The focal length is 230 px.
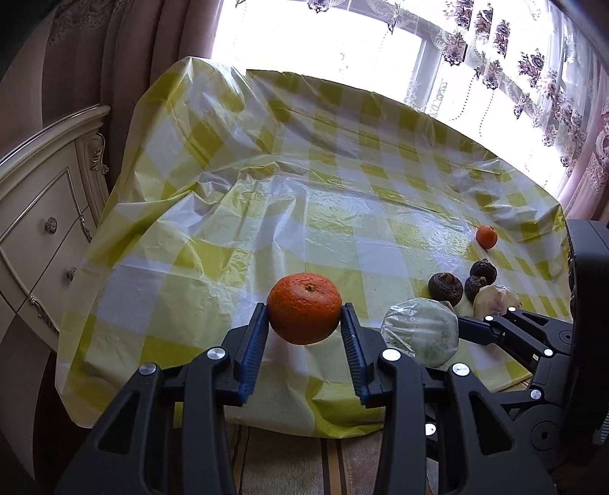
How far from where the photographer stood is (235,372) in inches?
2.85

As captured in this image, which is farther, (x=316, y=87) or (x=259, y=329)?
(x=316, y=87)

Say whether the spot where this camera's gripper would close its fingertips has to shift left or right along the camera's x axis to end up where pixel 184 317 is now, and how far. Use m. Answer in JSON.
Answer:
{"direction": "left", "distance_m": 0.075}

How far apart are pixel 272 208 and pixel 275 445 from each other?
0.781 ft

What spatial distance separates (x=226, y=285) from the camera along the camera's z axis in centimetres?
16.1

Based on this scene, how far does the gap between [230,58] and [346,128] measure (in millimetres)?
359

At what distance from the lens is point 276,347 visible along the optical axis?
5.24 inches

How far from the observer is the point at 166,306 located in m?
0.131

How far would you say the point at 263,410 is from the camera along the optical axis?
0.338 feet

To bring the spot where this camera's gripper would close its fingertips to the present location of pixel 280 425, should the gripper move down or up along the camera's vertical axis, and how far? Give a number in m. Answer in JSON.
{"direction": "down", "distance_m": 0.059}

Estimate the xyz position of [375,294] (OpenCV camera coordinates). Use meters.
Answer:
(0.065, 0.039, 0.211)

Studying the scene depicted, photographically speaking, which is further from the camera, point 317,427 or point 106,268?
point 106,268

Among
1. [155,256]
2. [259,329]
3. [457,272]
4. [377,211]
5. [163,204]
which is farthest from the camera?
[377,211]

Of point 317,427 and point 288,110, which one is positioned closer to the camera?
point 317,427

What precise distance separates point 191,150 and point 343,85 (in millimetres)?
435

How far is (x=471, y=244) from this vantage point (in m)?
0.331

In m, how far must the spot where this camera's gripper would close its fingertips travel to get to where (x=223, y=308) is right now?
0.053

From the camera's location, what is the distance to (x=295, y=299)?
11.2 cm

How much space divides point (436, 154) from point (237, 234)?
23.66 inches

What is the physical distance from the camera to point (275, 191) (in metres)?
0.305

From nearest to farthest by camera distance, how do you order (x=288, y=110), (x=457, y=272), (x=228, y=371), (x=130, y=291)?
(x=228, y=371) → (x=130, y=291) → (x=457, y=272) → (x=288, y=110)

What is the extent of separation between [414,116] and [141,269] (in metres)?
0.690

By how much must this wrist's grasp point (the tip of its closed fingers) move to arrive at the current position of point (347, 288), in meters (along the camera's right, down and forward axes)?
(0.038, -0.003, 0.080)

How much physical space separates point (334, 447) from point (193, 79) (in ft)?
1.372

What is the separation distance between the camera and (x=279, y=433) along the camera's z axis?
0.114 meters

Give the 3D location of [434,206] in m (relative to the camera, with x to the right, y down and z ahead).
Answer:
(0.252, -0.091, 0.407)

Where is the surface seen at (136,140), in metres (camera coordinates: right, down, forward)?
(-0.184, -0.121, 0.183)
